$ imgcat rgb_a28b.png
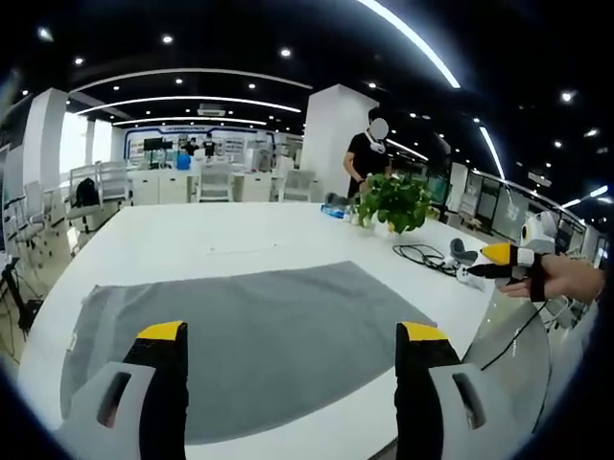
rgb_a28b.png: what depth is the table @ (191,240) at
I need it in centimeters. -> 59.6
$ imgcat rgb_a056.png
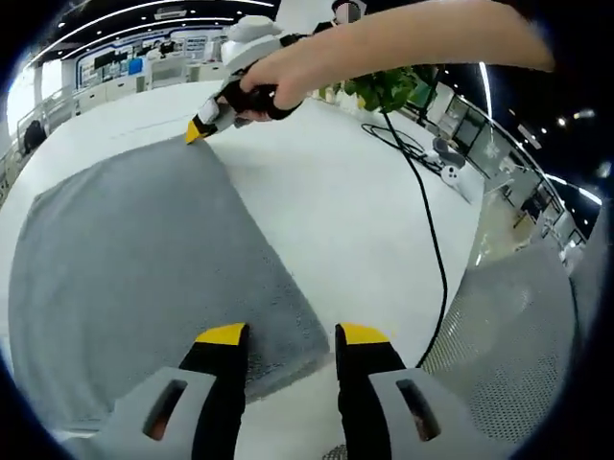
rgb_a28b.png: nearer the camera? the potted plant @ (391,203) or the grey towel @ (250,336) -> grey towel
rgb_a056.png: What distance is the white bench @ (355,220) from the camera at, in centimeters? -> 24.5
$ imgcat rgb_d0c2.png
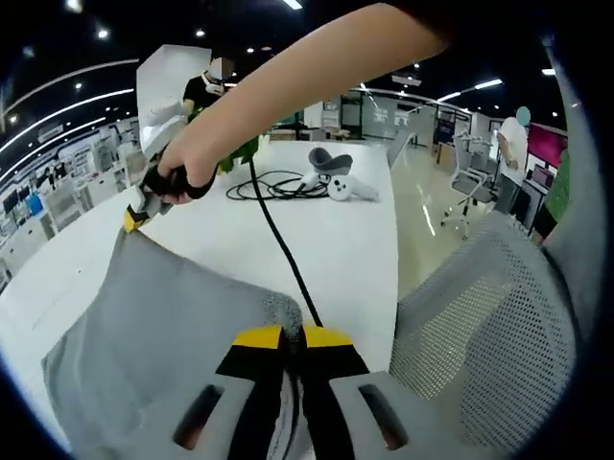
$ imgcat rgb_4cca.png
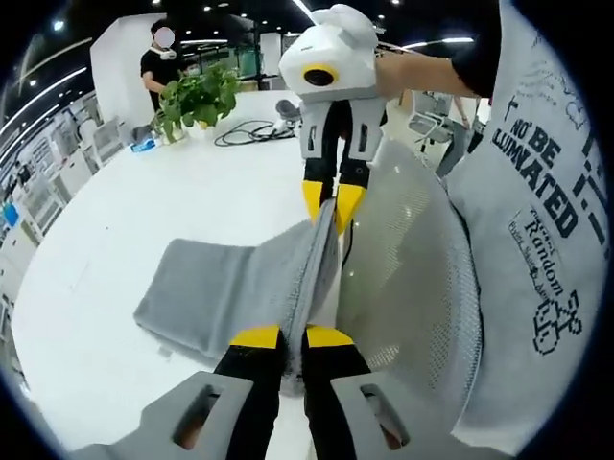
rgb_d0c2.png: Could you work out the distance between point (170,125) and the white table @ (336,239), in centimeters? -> 32.1
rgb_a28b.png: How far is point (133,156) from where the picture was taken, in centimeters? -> 410.0
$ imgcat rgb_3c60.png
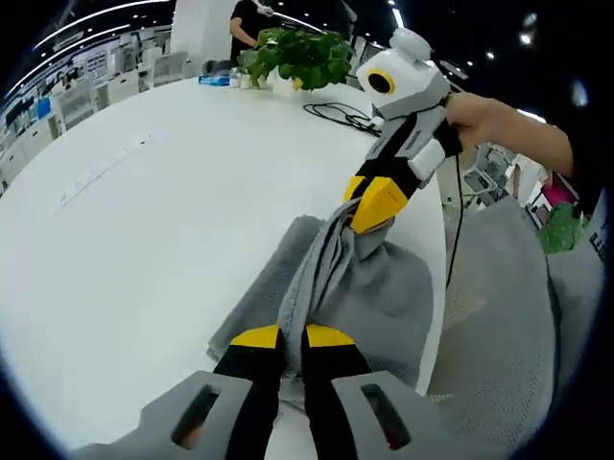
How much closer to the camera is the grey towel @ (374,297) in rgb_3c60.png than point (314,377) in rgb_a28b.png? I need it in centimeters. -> 7.2
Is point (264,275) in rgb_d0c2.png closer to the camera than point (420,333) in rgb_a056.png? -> no
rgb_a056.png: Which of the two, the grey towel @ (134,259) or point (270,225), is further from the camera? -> point (270,225)
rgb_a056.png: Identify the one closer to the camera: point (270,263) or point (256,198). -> point (270,263)
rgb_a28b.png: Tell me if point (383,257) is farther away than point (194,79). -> no
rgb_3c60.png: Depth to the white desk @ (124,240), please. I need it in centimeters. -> 17.1
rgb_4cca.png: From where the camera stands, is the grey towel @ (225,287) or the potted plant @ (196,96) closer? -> grey towel
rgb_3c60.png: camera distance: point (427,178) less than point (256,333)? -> no
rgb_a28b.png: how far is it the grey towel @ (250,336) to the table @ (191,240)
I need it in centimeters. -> 42.4
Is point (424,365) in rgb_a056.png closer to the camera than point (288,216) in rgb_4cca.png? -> yes
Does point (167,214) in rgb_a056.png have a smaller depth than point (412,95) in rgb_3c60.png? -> no
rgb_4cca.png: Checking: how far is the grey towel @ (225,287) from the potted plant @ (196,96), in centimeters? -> 66.4
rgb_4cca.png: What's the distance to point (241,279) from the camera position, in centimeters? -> 29.2
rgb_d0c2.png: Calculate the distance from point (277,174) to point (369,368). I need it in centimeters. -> 68.4
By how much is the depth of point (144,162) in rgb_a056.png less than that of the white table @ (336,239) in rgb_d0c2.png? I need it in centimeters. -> 15.6
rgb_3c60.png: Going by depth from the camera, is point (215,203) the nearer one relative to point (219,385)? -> no
